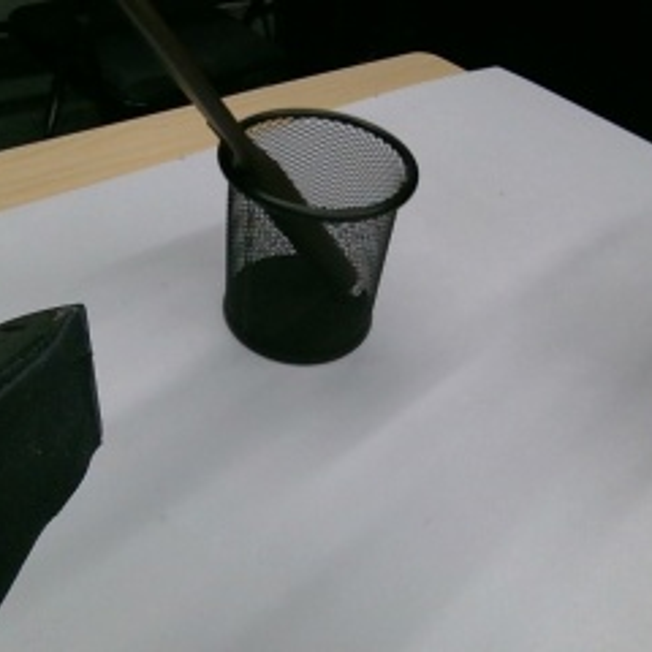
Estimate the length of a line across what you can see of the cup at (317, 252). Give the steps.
True size ≈ 12.6 cm
Endpoints: (317, 112), (317, 362)
Size in the image = 362 - 112 = 250 px
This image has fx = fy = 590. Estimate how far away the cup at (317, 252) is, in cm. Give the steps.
Depth = focal length · true size / size in the image = 590 · 12.6 / 250 = 29.7 cm
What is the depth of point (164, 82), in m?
0.982
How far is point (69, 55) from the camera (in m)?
0.968
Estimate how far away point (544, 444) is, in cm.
29.6
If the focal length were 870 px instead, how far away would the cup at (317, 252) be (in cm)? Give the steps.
Depth = focal length · true size / size in the image = 870 · 12.6 / 250 = 43.8 cm
